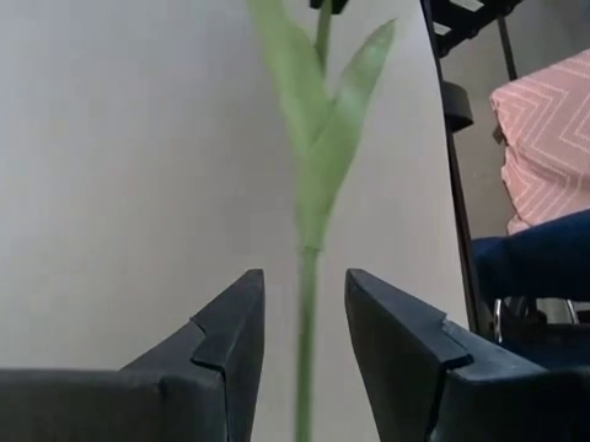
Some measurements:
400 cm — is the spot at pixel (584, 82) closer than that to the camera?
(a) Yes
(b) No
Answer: a
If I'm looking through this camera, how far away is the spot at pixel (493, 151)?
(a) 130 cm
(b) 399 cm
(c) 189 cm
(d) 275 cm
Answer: c
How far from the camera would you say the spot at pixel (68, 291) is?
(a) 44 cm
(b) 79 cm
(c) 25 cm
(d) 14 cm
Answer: d
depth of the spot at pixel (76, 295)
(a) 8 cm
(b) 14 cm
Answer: b
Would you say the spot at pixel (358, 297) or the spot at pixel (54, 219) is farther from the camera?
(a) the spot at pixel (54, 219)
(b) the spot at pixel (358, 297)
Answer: a
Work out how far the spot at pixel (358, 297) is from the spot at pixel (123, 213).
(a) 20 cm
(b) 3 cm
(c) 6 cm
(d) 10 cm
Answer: d
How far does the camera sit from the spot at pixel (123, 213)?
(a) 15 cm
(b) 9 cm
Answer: a
